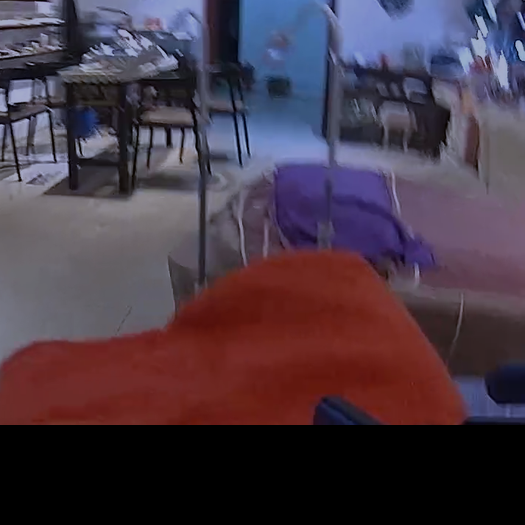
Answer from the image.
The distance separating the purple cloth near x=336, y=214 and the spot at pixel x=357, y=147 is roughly 3.62 m.
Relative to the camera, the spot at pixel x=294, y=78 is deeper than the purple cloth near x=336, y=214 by 3.84 m.
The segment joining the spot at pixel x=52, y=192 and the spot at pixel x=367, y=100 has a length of 2.66 m.
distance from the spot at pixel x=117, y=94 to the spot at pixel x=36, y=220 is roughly 0.86 m
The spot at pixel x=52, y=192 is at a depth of 3.08 m.
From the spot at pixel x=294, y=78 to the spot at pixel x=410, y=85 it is 1.02 m.
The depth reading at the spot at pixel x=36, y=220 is 2.63 m.
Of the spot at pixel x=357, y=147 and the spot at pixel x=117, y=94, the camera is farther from the spot at pixel x=357, y=147.
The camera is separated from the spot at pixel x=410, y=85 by 4.47 m.
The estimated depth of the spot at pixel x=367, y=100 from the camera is 4.49 m.
